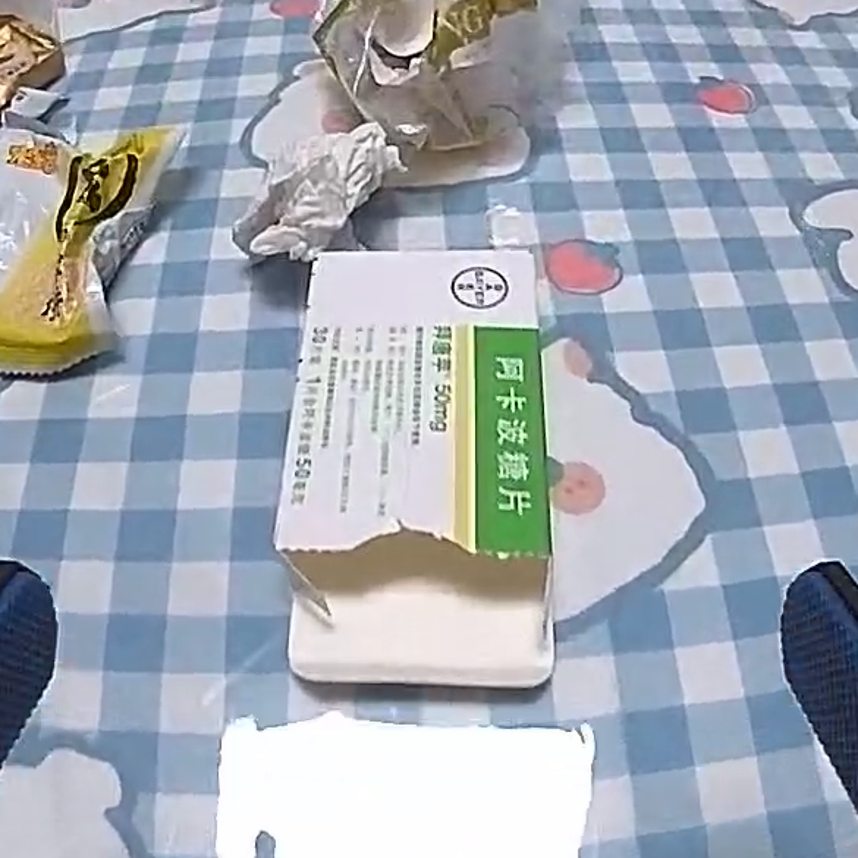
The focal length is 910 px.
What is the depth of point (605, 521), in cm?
21.9
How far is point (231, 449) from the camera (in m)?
0.234
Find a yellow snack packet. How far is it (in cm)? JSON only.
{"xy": [47, 251], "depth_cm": 27.8}
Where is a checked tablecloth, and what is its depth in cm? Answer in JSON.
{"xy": [773, 280], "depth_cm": 27.1}
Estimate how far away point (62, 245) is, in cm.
26.3
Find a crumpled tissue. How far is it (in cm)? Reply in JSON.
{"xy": [319, 192], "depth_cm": 25.4}
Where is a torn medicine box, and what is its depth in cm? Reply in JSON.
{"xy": [429, 456], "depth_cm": 20.5}
